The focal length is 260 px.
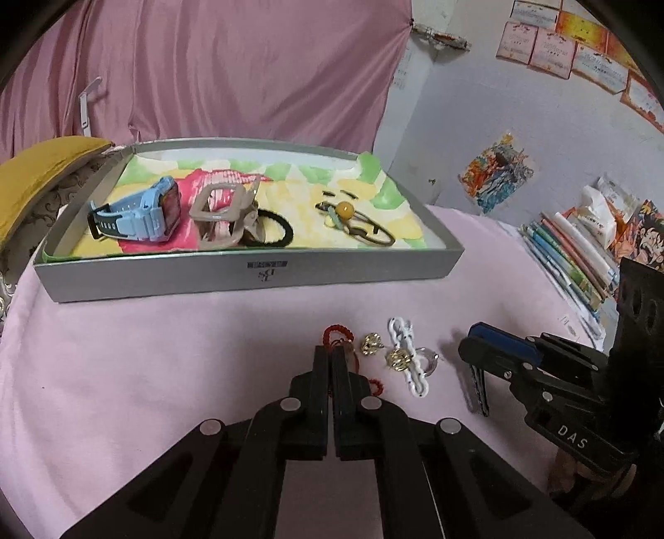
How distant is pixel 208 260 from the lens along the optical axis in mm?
127

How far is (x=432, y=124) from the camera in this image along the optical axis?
1.107 m

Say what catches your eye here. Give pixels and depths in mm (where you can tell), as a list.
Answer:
- blue watch [141,212]: 131 mm
- black hair tie [276,234]
- yellow-bead tie [345,210]
- white chain clip [417,382]
- grey tray [249,278]: 150 mm
- red bead bracelet [338,332]

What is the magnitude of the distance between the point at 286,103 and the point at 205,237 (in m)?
1.195

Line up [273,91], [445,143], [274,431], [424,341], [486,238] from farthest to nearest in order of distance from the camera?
[445,143], [273,91], [486,238], [424,341], [274,431]

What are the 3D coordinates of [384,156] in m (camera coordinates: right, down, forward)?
(0.350, -0.821, 1.401)

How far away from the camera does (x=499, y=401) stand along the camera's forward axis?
0.153 meters

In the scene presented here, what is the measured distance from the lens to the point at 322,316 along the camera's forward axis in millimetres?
166

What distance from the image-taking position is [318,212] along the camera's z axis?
250mm

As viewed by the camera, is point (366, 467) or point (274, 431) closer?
point (274, 431)

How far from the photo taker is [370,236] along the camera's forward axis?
244 millimetres

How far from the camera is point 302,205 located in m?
0.252

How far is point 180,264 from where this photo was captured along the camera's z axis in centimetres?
12.2

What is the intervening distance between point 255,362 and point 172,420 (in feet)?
0.184

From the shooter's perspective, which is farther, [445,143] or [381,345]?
[445,143]

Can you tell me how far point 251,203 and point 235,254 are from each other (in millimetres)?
59

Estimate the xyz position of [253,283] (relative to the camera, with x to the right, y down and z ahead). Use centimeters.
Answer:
(-4.7, -0.3, 15.5)

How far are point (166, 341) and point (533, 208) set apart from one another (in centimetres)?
112.4
